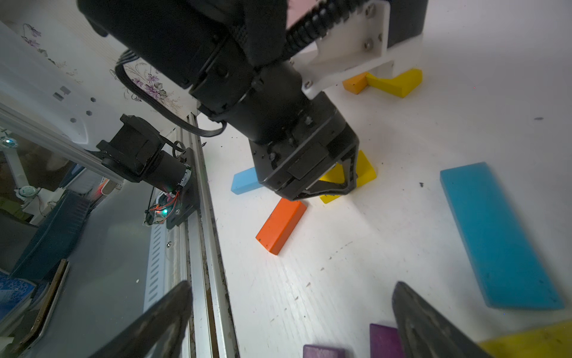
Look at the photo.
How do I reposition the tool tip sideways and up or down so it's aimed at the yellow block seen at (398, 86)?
12.7 centimeters right, 7.2 centimeters up
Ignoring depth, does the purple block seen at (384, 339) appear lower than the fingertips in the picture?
yes
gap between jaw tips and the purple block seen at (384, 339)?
9.0 centimeters
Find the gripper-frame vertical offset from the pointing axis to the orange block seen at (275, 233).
6.0 centimeters down
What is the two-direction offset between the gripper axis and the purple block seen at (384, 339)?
6.4 centimeters right, 6.2 centimeters down
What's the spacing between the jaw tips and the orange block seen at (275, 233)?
12.5 centimeters
